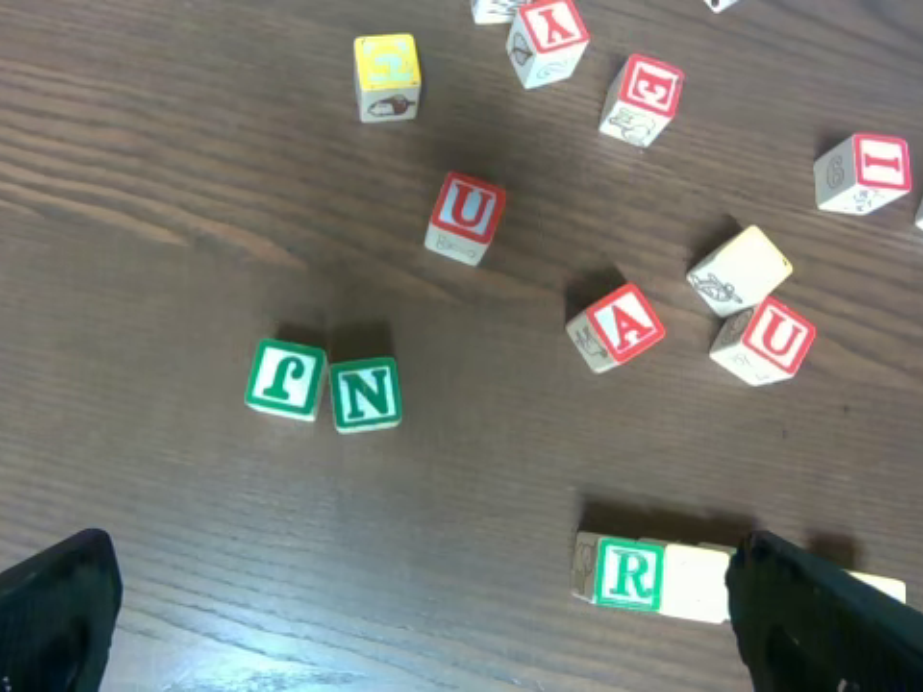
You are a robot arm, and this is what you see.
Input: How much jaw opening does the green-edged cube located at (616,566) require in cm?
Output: 3.9 cm
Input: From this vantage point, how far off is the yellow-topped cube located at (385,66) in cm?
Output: 30.6 cm
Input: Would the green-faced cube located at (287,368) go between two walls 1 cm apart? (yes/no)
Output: No
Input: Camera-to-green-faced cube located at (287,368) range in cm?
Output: 27.3 cm
